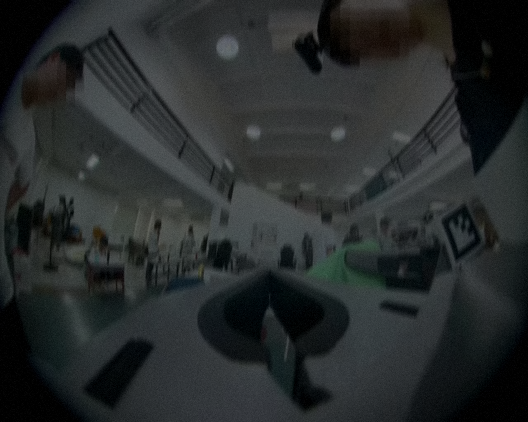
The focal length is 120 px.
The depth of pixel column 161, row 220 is 5.75 m.
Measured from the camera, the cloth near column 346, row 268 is 0.15 m away.
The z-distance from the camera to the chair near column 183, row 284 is 0.78 m.
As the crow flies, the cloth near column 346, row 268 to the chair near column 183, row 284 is 1.12 m.
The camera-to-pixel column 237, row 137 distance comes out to 5.34 m.
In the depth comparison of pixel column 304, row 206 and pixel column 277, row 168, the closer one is pixel column 304, row 206.
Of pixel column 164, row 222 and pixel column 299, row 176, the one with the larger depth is pixel column 299, row 176.
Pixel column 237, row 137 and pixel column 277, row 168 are 3.38 m apart.
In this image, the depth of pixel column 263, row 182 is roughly 9.49 m.
